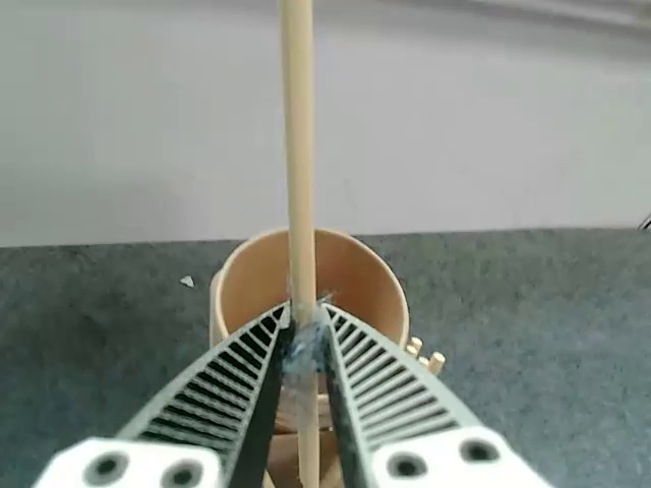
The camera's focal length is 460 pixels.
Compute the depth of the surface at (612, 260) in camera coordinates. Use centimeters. 52.1 centimeters from the camera.
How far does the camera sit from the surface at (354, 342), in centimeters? That's 11.4 centimeters.
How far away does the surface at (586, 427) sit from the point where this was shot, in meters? Maybe 0.363 meters.
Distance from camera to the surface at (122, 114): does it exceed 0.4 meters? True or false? false
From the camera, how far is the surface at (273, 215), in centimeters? The depth is 42.1 centimeters.
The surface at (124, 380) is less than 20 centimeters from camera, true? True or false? false
